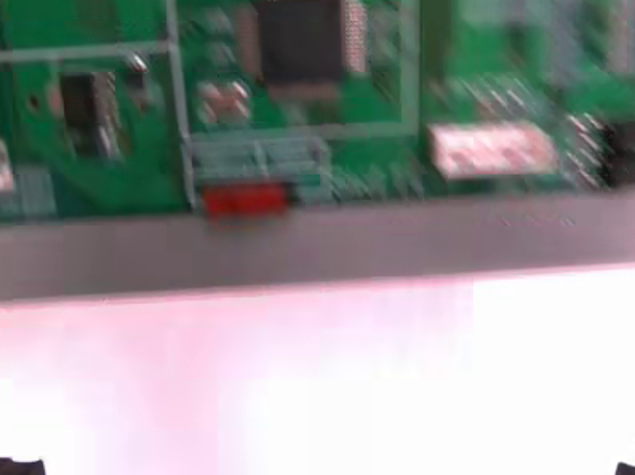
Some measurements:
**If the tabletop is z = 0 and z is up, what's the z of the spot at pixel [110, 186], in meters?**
0.141 meters

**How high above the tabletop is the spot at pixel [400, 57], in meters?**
0.142 meters

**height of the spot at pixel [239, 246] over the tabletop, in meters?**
0.140 meters

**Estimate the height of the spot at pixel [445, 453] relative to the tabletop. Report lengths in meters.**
0.000 meters

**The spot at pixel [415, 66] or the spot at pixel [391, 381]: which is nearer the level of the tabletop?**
the spot at pixel [391, 381]

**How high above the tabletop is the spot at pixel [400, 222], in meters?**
0.140 meters

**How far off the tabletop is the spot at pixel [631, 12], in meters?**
0.142 meters

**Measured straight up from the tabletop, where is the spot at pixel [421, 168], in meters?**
0.141 meters

